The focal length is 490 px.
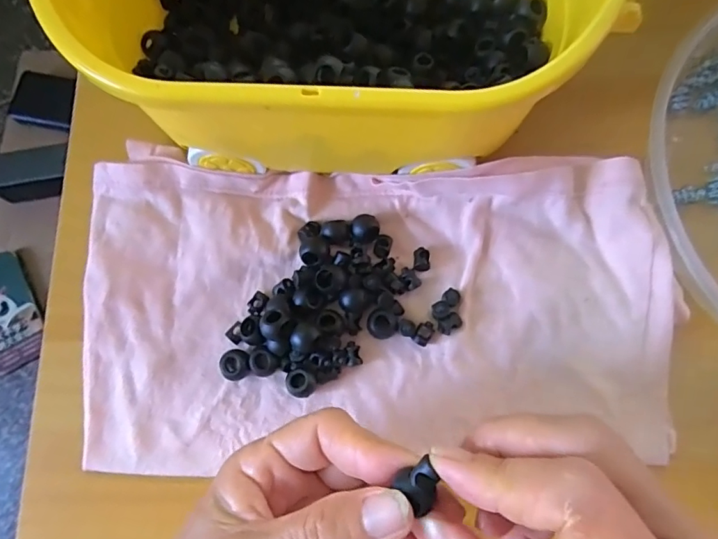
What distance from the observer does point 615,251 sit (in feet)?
0.829

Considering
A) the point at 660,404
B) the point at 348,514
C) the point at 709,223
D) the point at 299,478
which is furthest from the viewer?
the point at 709,223

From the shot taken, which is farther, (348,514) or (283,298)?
(283,298)

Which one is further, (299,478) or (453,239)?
(453,239)

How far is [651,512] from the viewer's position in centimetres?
13.4

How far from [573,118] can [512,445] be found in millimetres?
220

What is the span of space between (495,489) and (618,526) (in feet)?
0.104

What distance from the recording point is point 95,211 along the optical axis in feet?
0.882

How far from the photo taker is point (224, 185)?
0.874ft

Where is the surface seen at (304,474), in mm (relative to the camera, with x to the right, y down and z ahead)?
(-21, 81, 192)

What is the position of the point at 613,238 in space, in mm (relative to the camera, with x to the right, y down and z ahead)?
(132, -16, 252)

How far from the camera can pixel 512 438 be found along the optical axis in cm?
15.3

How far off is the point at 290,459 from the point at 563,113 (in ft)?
0.818

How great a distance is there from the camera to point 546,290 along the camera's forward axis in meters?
0.253

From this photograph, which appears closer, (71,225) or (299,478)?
(299,478)

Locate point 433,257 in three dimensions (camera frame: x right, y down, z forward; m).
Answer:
(0.040, -0.007, 0.264)

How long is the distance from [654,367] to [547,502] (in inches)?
5.83

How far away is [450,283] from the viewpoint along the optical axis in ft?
0.853

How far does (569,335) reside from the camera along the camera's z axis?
251mm

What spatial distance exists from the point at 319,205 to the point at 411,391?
4.37 inches

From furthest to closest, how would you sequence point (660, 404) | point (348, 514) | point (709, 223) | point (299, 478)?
point (709, 223) → point (660, 404) → point (299, 478) → point (348, 514)

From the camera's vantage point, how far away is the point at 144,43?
265mm

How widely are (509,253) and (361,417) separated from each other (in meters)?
0.116
